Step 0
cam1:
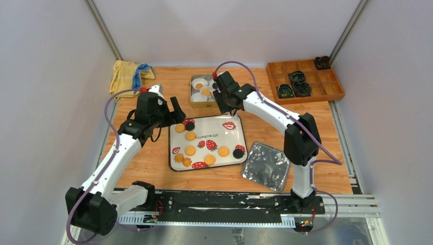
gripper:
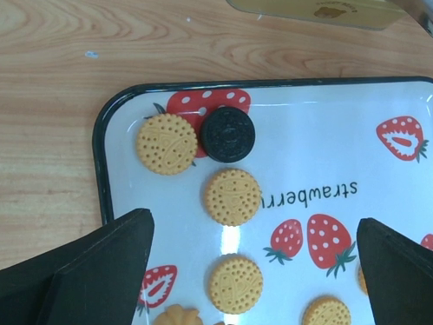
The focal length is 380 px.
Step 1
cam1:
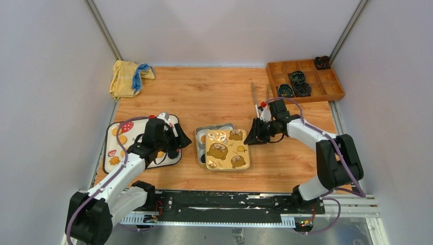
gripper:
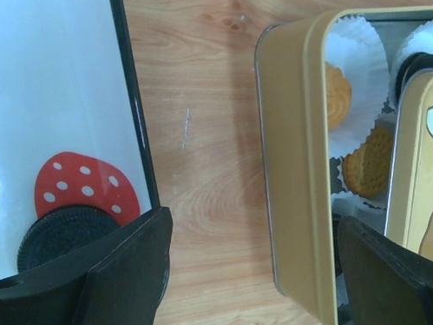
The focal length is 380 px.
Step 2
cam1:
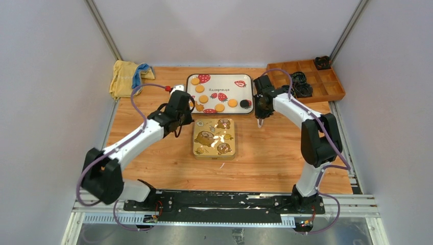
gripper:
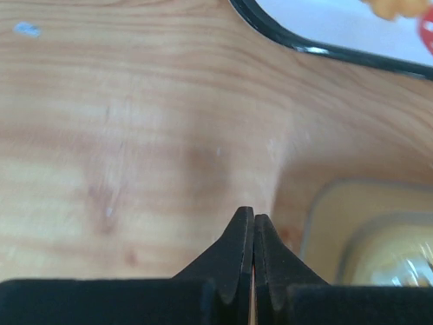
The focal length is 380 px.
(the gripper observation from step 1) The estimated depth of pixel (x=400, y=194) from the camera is 19.9 cm.
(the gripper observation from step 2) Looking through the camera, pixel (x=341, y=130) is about 17.9 cm away.
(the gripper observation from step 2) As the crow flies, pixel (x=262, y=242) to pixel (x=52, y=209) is 11.6 cm.
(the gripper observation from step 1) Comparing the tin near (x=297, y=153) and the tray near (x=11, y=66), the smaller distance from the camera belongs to the tray.
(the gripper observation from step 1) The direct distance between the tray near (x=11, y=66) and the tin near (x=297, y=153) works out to 13.6 cm.
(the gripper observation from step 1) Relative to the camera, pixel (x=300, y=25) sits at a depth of 18.9 cm.
